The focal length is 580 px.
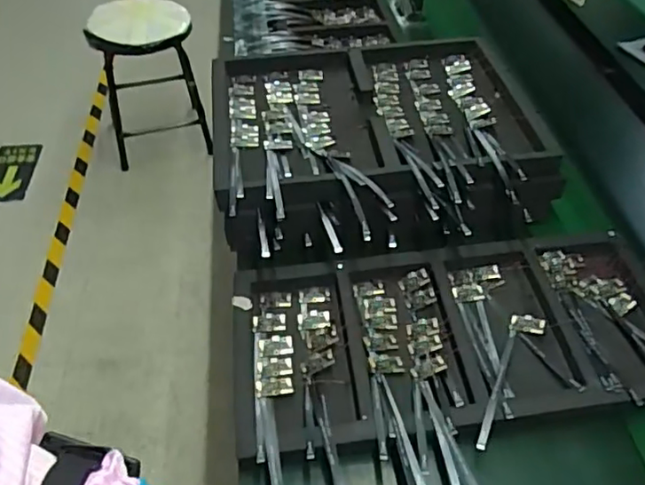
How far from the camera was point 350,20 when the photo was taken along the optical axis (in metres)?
1.099

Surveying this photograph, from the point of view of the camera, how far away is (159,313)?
160.0 centimetres

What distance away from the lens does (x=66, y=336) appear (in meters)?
1.596

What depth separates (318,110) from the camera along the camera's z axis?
82.7 cm

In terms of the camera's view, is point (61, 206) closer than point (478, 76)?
No

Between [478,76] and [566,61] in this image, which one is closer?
[478,76]

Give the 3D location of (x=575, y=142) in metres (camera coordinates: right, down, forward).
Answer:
(0.528, -0.208, 1.173)

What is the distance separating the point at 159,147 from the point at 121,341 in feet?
2.243

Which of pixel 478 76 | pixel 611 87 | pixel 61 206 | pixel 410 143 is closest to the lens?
pixel 410 143

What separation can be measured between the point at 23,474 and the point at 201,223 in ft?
4.619

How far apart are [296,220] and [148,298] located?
103.5 centimetres

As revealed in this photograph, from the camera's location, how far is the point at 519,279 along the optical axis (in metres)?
0.706

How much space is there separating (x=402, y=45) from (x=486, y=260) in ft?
1.320

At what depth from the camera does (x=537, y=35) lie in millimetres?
1151

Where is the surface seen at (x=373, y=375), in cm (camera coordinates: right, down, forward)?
(5.4, 14.0, 61.8)

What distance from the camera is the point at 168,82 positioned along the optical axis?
199.7cm

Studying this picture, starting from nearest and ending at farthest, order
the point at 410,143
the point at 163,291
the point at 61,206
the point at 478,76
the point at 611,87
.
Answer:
the point at 410,143 → the point at 478,76 → the point at 611,87 → the point at 163,291 → the point at 61,206

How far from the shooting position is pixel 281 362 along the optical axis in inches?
25.21

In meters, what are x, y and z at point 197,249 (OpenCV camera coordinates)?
(-0.358, 0.017, 1.677)

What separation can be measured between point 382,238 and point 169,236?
3.709ft

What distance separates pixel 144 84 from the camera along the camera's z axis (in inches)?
79.29

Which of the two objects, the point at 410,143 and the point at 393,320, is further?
the point at 410,143

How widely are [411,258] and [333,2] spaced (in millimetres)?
661
